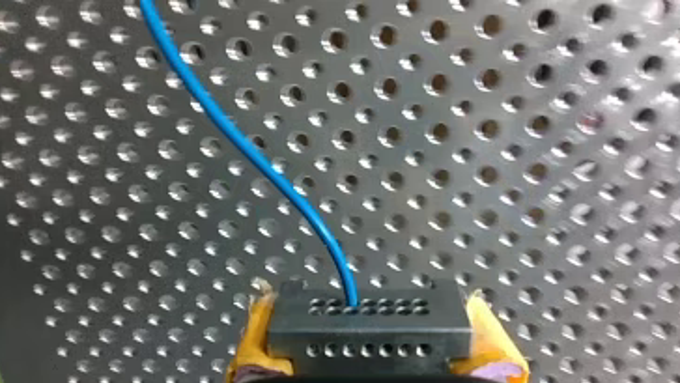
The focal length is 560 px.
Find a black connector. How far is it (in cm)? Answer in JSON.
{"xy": [368, 327], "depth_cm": 11.2}
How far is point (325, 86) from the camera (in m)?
0.23
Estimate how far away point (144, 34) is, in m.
0.23
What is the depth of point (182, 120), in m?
0.25
